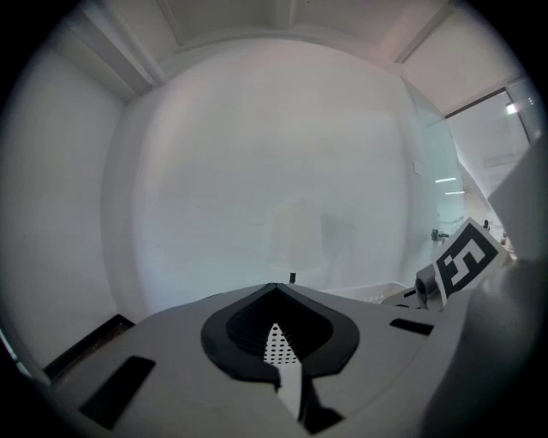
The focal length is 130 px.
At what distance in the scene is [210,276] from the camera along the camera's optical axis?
0.577m

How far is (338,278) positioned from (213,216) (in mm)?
692

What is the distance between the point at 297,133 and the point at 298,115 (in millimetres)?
113

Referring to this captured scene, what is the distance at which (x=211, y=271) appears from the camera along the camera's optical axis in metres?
0.576

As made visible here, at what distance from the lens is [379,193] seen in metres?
0.578

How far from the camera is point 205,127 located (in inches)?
21.04

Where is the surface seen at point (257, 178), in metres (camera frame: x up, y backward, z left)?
(0.185, -0.557, 0.073)

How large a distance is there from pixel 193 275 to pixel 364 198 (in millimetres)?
962

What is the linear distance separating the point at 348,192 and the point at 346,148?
0.230m

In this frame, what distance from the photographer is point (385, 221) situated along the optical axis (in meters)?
0.589

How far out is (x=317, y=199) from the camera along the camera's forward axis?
1.871 ft

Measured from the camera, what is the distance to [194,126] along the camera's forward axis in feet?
1.743

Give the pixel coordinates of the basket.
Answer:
(276, 343)

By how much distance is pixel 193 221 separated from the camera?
560 millimetres

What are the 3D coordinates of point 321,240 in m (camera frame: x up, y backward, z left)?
(-0.099, -0.582, -0.224)
